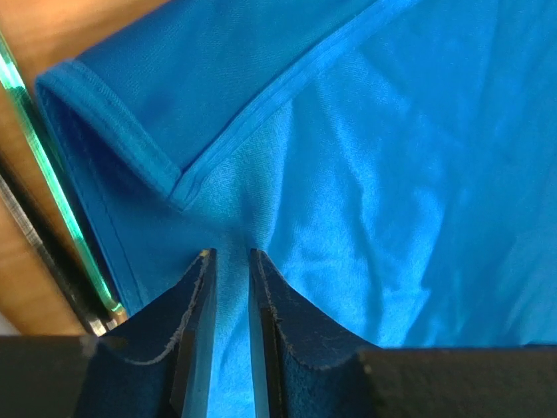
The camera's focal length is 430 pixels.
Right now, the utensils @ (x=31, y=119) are 7.6cm from the gripper tips.
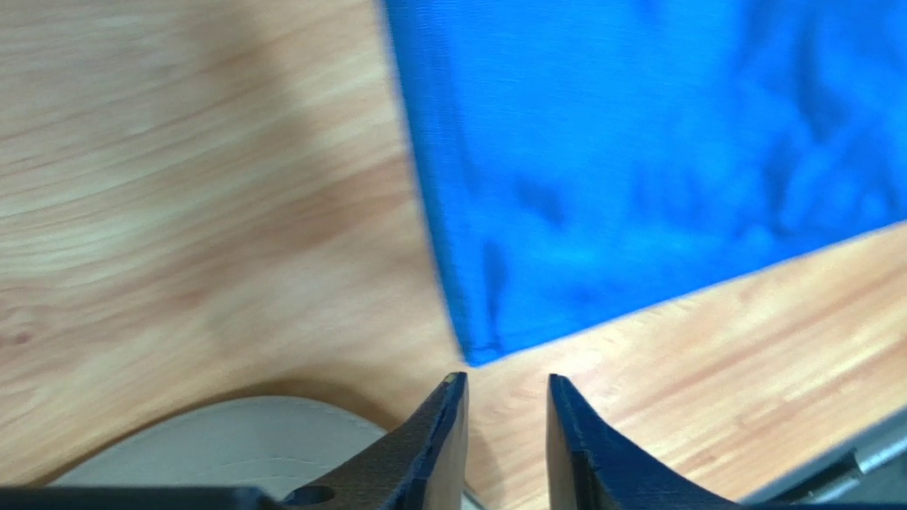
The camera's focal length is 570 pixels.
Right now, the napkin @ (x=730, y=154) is 11.1cm from the gripper tips.
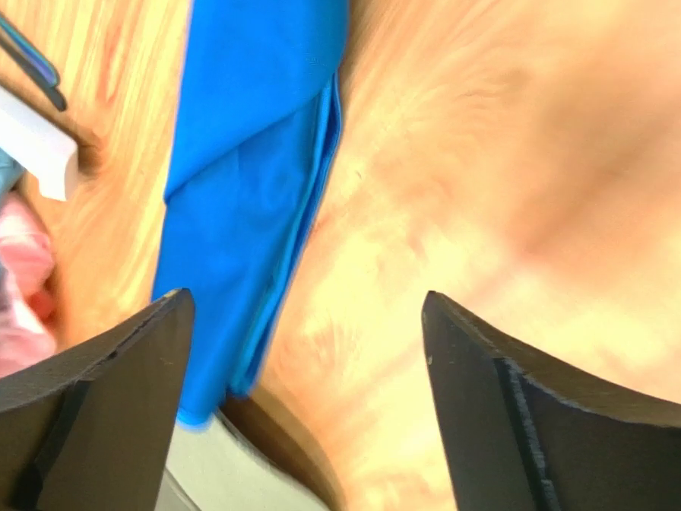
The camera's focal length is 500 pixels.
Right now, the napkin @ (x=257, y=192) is 9.6cm from the gripper tips.
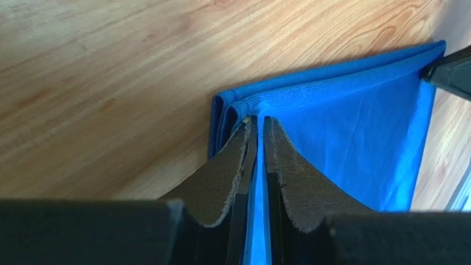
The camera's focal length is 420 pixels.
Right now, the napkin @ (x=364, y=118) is 11.6cm from the gripper tips.
